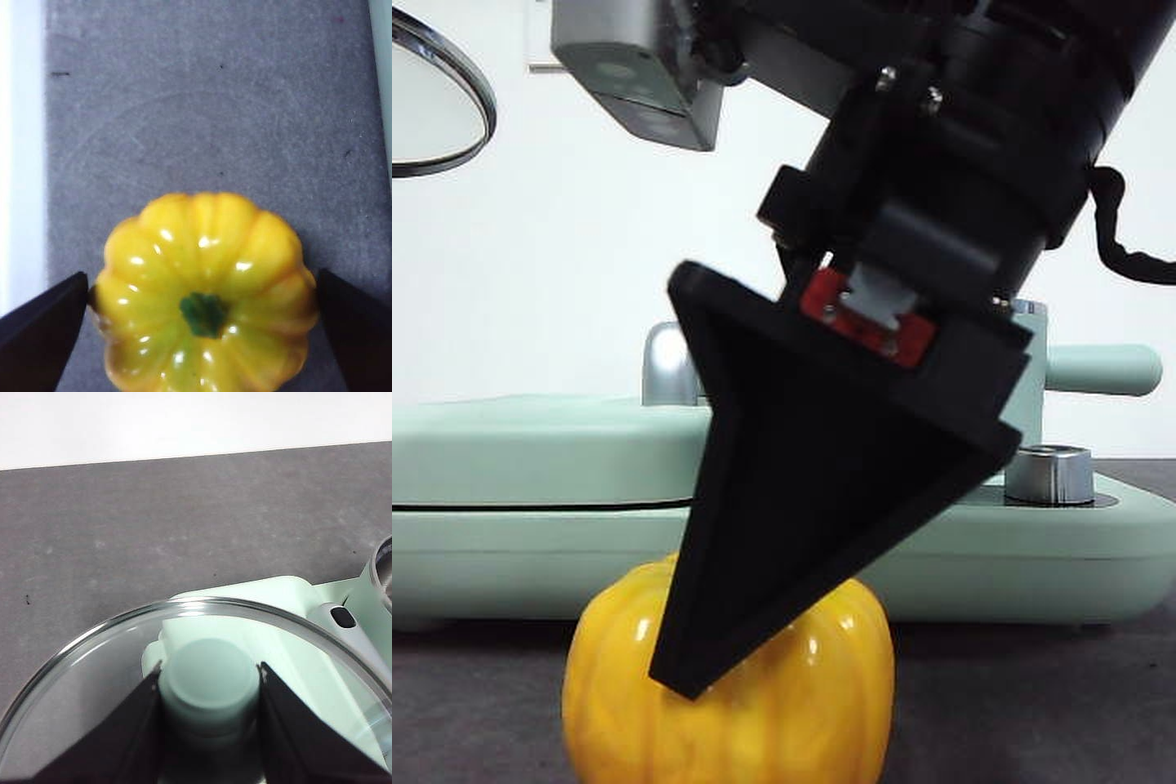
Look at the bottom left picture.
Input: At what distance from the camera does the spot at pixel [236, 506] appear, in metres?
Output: 0.597 metres
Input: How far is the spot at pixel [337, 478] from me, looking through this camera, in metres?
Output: 0.672 metres
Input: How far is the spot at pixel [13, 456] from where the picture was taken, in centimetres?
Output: 59.8 centimetres
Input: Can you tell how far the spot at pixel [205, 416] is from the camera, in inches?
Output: 24.9 inches
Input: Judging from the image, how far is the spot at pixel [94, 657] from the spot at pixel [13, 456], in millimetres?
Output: 553 millimetres
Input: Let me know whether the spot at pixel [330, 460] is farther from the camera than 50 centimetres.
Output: yes
